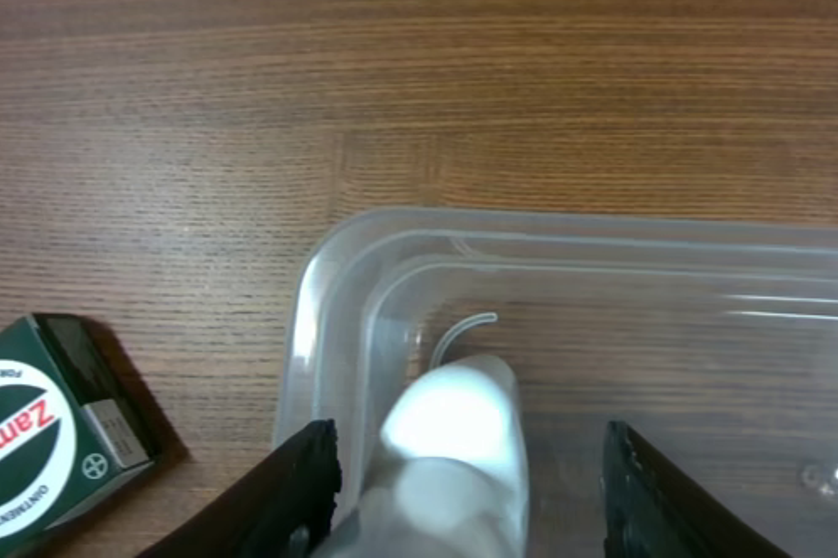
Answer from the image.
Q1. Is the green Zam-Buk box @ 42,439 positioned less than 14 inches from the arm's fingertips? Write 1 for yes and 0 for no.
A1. 1

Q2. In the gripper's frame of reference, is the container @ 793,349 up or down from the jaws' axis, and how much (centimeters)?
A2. It's 4.5 centimeters down.

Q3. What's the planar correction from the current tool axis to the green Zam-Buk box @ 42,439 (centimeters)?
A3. You'd move 14.0 centimeters left and 5.9 centimeters down.

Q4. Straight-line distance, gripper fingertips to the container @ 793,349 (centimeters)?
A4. Something like 15.5 centimeters.

